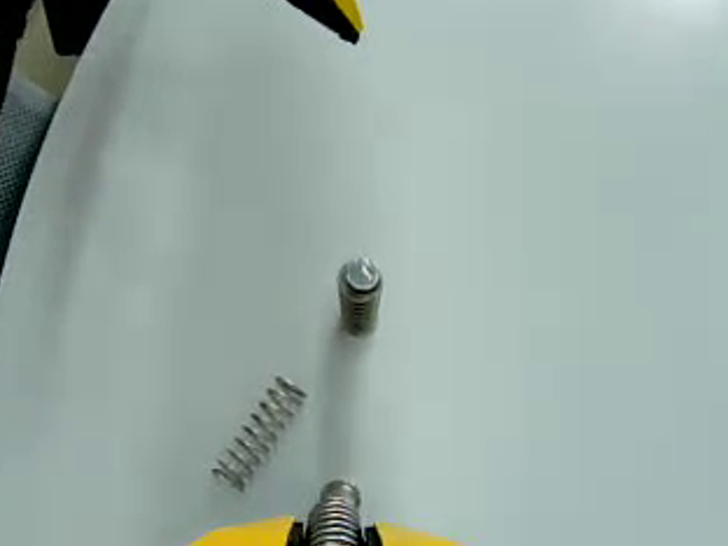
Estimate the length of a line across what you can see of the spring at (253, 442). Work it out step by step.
Physical size ≈ 5.2 cm
Opposite edges: (226, 482), (294, 386)
Size in pixels = sqrt((294 - 226)^2 + (482 - 386)^2) = 118 px
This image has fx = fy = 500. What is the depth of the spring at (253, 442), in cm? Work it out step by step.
Depth = focal length * physical size / size in pixels = 500 * 5.2 / 118 = 22.0 cm
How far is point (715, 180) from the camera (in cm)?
23.8
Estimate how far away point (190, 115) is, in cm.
26.5
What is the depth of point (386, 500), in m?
0.197
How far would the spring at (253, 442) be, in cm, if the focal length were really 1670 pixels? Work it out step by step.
Depth = focal length * physical size / size in pixels = 1670 * 5.2 / 118 = 73.6 cm
